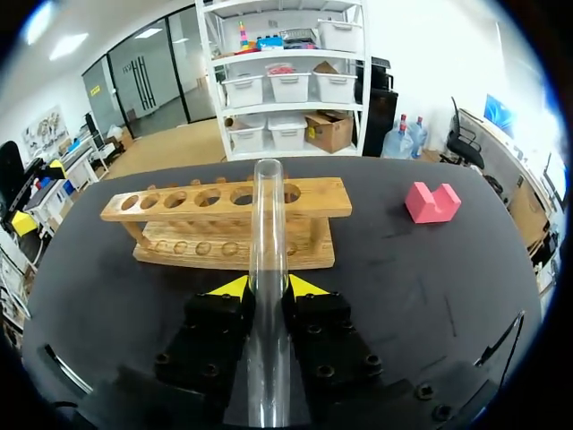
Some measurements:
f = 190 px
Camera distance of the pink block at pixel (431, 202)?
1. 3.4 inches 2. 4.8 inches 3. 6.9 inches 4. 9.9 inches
3.
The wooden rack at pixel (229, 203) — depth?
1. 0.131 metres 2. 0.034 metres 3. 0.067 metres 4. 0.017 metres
1.
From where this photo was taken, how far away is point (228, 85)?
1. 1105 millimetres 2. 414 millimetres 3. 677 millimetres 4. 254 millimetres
1.
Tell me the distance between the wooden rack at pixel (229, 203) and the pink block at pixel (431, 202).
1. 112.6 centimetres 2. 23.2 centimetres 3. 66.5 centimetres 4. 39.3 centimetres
2.
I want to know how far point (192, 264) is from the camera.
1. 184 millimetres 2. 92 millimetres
1.
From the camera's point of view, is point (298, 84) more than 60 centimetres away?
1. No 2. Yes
2.
